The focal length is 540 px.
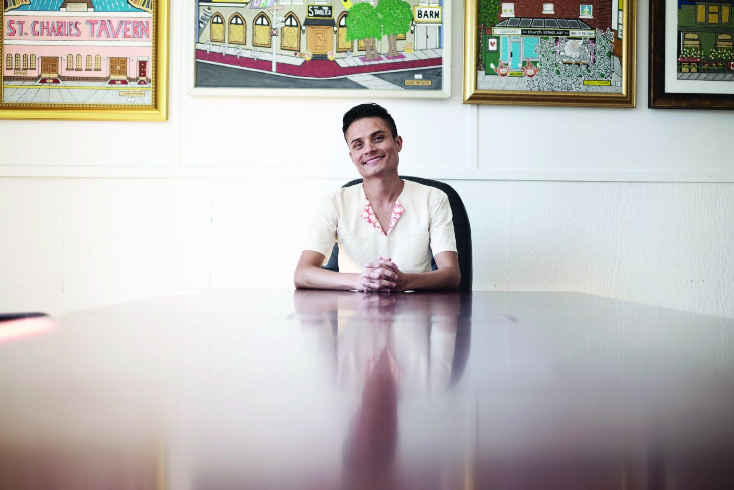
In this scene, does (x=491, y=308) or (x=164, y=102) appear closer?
(x=491, y=308)

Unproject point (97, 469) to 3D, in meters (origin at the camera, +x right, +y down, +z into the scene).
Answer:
(-0.11, 0.09, 0.22)

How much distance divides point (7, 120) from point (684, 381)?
2.83 m

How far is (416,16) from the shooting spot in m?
2.40

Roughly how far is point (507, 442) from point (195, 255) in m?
2.35

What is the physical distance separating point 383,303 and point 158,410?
0.82 meters

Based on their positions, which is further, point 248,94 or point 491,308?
point 248,94

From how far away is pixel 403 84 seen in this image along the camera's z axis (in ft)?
7.88

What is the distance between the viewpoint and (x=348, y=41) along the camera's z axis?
240 cm

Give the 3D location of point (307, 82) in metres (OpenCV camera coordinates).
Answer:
(-0.26, -0.72, 2.40)

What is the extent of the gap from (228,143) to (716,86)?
2.24 meters

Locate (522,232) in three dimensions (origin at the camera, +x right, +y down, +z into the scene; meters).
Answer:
(0.71, -0.06, 2.46)

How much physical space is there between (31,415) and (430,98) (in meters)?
2.30

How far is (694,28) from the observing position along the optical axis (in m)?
2.47

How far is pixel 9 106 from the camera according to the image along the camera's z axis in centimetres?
243

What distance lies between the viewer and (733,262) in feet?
8.21

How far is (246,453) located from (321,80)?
7.62ft

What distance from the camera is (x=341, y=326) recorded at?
2.37ft

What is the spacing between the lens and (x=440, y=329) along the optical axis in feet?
2.32

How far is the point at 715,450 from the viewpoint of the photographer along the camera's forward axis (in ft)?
0.80
